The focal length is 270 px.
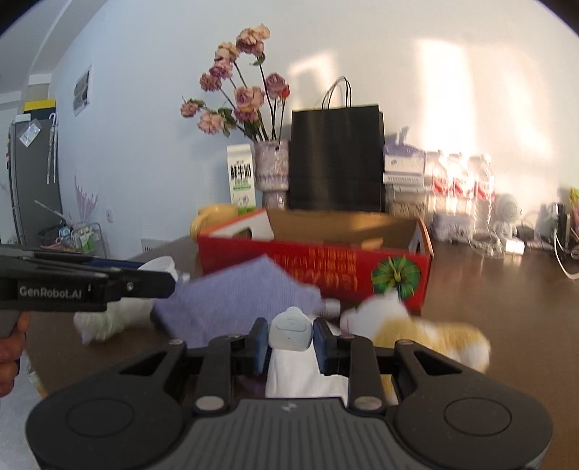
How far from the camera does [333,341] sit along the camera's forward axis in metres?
0.100

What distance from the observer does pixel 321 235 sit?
1.815ft

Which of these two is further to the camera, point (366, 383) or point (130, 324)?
point (130, 324)

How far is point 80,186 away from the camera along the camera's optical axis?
1.604 metres

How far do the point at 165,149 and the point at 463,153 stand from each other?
1.172 m

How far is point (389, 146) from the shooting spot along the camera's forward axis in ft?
1.851

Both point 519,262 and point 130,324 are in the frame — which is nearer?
point 130,324

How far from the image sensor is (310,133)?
673mm

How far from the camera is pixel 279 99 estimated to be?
0.588 m

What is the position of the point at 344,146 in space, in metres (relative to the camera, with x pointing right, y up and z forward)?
(0.140, 0.296, 0.643)

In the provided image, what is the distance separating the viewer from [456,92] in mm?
534

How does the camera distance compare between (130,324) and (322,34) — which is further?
(322,34)

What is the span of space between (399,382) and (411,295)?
242mm

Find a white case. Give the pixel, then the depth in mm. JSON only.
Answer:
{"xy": [291, 333], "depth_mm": 132}

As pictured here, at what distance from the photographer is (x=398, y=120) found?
2.114 feet

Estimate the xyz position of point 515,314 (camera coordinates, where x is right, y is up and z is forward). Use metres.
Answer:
(0.296, -0.070, 0.257)

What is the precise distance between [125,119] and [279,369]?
158.1 cm

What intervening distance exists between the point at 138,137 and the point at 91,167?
0.700 meters
